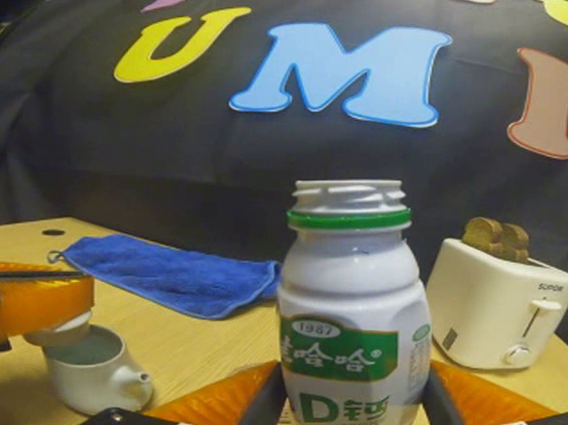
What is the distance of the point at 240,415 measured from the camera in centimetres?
8.7

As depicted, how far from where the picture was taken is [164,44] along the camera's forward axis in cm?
68.7

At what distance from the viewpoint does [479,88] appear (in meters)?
0.466

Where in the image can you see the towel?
(174, 274)

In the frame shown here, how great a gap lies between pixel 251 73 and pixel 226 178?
0.803 ft

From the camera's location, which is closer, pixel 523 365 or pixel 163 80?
pixel 523 365

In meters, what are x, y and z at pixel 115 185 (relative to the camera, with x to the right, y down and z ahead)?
(-0.415, -0.093, 0.747)

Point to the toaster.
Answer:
[496, 307]

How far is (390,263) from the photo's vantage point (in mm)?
99

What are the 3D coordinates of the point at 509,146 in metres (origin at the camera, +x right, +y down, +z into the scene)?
(0.361, -0.144, 0.449)

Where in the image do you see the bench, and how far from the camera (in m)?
(189, 352), 0.262 m

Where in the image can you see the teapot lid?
(60, 330)

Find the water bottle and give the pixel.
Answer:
(350,322)

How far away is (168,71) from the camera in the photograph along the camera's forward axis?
2.221 ft

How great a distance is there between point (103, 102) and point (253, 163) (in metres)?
0.545

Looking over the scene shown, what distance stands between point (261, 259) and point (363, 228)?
1.694 ft

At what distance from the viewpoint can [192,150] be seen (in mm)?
650

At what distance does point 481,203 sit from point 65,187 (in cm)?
99.0

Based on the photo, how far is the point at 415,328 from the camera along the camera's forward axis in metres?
0.098

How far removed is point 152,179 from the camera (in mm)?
688

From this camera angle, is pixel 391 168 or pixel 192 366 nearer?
pixel 192 366
